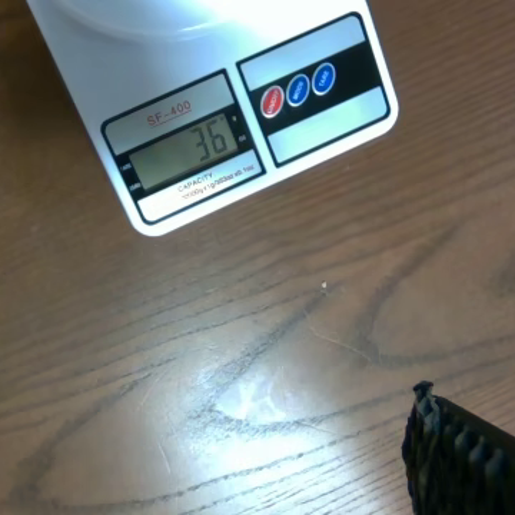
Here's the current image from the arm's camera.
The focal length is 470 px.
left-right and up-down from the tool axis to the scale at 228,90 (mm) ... right by 17, up by 46
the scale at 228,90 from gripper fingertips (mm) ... 176
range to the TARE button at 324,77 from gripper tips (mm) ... 196
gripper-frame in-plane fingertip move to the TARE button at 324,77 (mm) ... right by 66, up by 51
